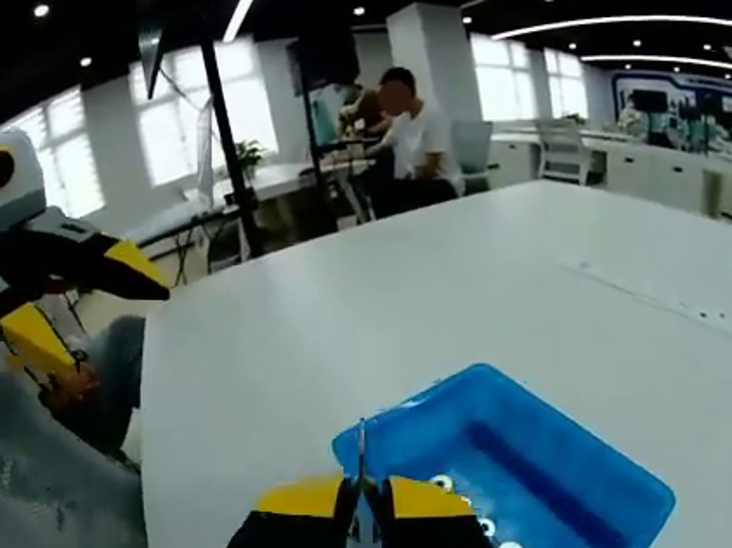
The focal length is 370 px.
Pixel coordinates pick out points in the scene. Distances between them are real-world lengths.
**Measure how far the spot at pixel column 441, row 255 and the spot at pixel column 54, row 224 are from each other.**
1.7 feet

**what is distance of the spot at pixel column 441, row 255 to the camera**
1.9 feet

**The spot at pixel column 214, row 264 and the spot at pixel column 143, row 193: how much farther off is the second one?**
4.7 feet

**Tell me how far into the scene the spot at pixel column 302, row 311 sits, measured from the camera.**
1.5 feet

